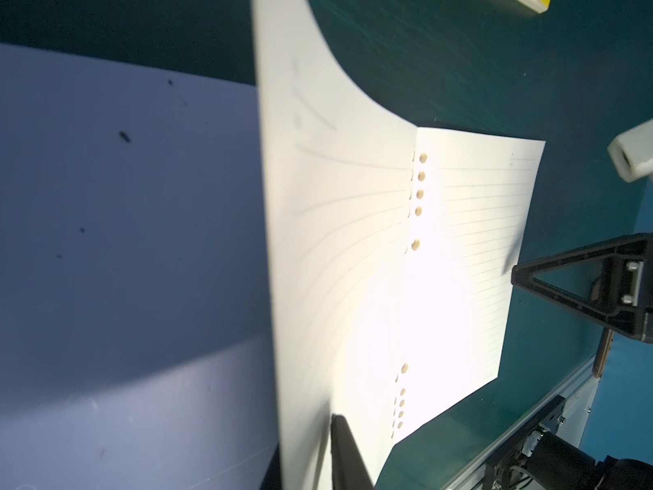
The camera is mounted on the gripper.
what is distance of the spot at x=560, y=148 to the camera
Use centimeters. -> 25.1cm.
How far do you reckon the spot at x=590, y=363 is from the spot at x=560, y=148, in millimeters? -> 426mm.
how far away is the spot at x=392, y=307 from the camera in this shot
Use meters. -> 0.175m.
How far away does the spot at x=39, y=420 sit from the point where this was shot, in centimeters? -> 9.2cm.
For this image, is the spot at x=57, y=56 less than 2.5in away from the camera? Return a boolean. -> False
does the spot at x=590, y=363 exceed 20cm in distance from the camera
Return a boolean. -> True
